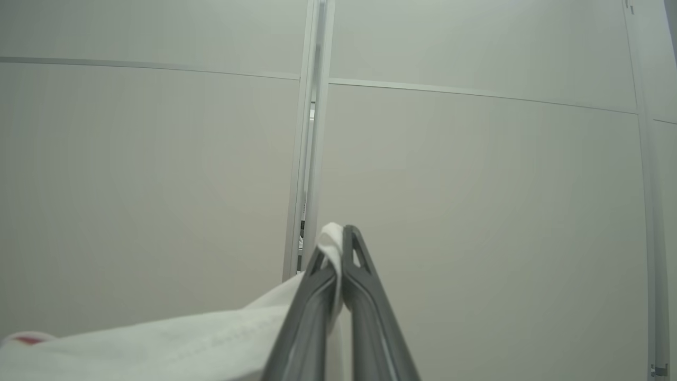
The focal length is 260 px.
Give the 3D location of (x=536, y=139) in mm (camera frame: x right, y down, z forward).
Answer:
(574, -210, 742)

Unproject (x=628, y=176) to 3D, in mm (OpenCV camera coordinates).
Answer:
(859, -105, 733)

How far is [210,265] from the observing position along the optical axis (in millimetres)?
684

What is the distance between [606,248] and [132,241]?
130.8cm

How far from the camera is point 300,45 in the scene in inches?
28.95

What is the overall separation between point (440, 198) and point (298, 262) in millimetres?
424

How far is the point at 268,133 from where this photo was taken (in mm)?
736

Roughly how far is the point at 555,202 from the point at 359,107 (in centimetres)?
61.5

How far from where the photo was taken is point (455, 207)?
2.365ft

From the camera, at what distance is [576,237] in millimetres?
716

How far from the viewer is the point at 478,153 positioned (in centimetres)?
73.6

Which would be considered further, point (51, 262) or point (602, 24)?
point (602, 24)

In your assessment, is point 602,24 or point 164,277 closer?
point 164,277

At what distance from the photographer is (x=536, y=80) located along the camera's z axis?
731mm

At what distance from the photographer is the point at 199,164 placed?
71.8 cm

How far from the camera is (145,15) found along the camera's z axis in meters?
0.73

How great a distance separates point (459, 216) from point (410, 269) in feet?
0.66

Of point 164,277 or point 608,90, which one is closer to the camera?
point 164,277

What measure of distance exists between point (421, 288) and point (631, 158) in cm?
74.8

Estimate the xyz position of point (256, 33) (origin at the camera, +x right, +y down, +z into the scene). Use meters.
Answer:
(-0.233, -0.508, 0.735)

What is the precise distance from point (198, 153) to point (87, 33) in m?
0.50
